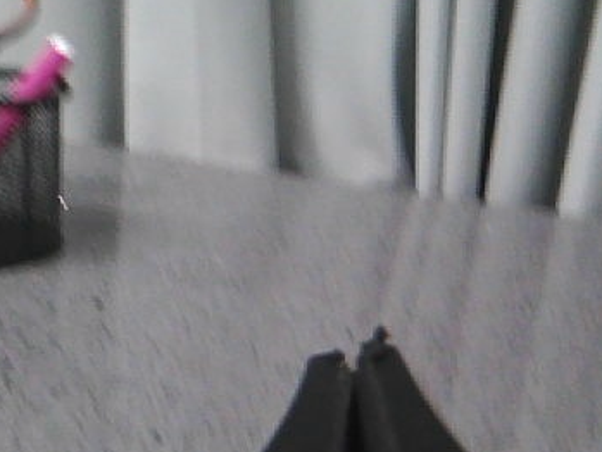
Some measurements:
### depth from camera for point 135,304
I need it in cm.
44.5 centimeters

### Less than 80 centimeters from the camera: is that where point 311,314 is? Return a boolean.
true

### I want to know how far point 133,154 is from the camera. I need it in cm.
70.0 centimeters

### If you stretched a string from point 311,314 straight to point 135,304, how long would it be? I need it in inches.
3.6 inches

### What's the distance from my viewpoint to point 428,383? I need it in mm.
390 millimeters

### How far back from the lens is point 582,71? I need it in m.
0.655 meters

